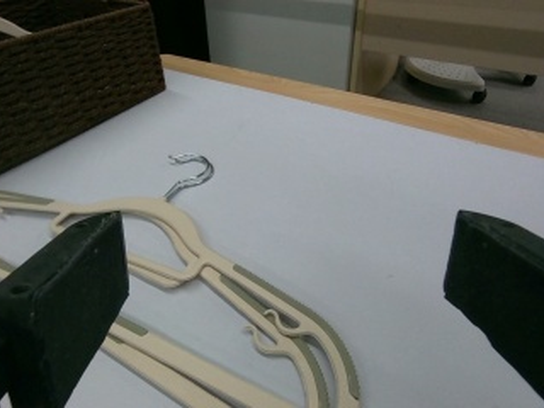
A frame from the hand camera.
Q1. How far away does the point at (276, 96) sit from the point where this was shot? Round it.
A1. It's roughly 52 cm from the lens.

Q2. How far away does the basket wall near (21, 77) sit from the point where this was shot? Round it.
A2. It's roughly 38 cm from the lens.

Q3. How far away does the point at (339, 379) sit from the point where this was shot? Round it.
A3. It's roughly 22 cm from the lens.

Q4. How far away does the point at (218, 366) sit from the point where this was shot? Round it.
A4. It's roughly 23 cm from the lens.

Q5. How far away does the point at (216, 162) sit from the point where this was shot? Round it.
A5. It's roughly 40 cm from the lens.

Q6. How far away does the point at (218, 379) sit from the point where this was shot? Round it.
A6. It's roughly 22 cm from the lens.

Q7. What's the distance from my viewpoint to the point at (487, 262)? Round it.
A7. I'd estimate 8 cm.

Q8. Is the point at (301, 21) in excess of 90 cm from the lens?
A8. yes

